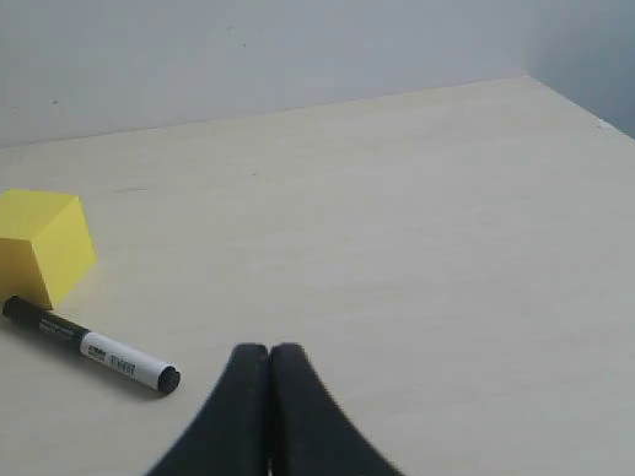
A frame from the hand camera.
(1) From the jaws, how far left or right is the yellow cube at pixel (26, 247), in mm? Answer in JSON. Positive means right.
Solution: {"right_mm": -154}
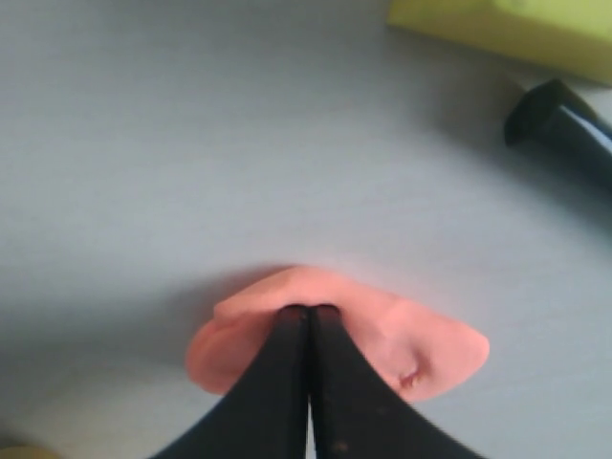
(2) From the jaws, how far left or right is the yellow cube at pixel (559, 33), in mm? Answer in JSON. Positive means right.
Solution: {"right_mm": 44}
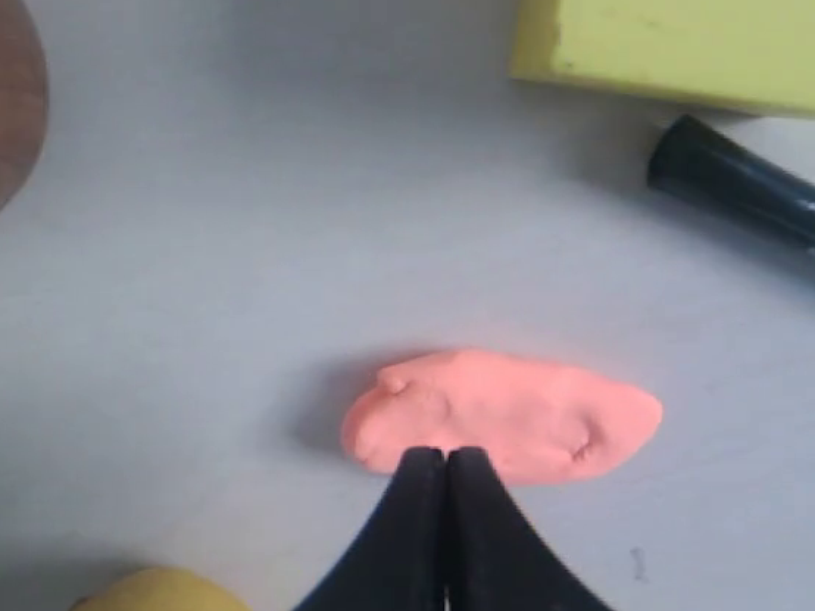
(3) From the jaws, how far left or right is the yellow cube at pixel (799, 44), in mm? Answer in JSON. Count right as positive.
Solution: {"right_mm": 50}
